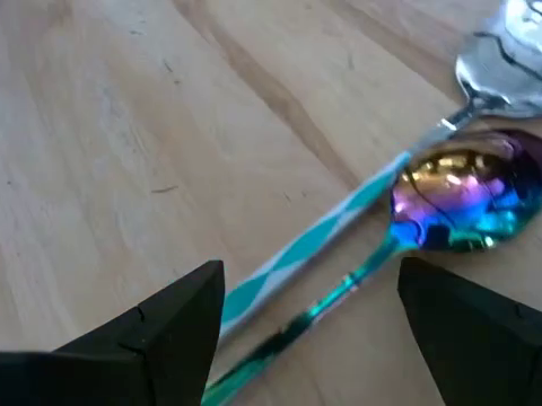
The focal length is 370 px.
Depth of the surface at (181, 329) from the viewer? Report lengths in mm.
73 millimetres

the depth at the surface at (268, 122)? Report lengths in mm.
138 millimetres

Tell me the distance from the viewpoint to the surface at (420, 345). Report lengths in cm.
9 centimetres

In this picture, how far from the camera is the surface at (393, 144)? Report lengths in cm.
12 centimetres

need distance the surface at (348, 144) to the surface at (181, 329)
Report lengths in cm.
8 centimetres

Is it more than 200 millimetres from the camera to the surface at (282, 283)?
no

